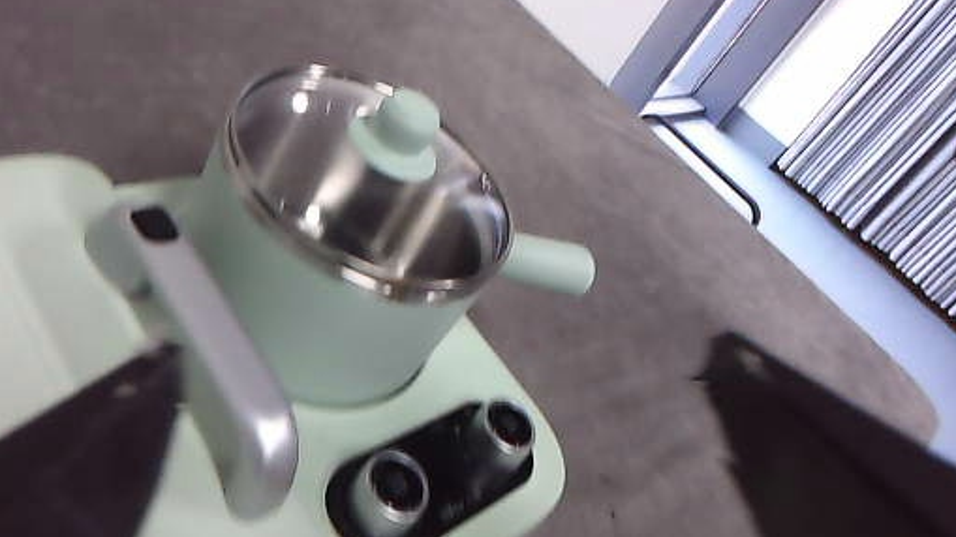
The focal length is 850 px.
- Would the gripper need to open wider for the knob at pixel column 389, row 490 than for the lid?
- No
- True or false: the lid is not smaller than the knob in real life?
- True
